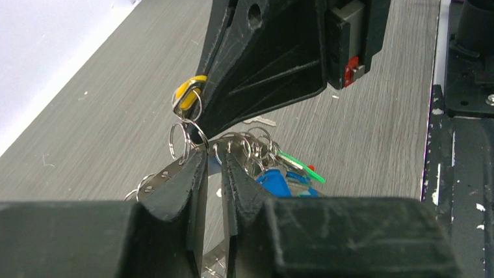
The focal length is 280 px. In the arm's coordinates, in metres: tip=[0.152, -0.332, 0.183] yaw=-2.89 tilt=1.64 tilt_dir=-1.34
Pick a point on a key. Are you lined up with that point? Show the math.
Key: pixel (269, 121)
Where the gripper would land if lowered straight down: (281, 257)
Gap right in the picture ~ 0.011 m, ignoring height (the point only appears left of the landing spot because of the viewpoint)
Gap up in the picture ~ 0.163 m
Picture right, in the arm's axes = (cos(yaw), sin(yaw)) = (cos(-2.89), sin(-2.89)) = (-0.969, -0.249)
Picture up, in the arm's axes = (-sin(yaw), cos(yaw)) = (0.249, -0.969)
Move = gap right * picture right + gap up * picture up = 0.011 * (-0.969, -0.249) + 0.163 * (0.249, -0.969) = (0.030, -0.161) m
Goal = tip + move = (0.152, -0.332) + (0.030, -0.161) = (0.182, -0.493) m
Length of the move = sqrt(0.030**2 + (-0.161)**2) = 0.164 m
Lined up (within 0.02 m)? 0.164 >= 0.02, so no
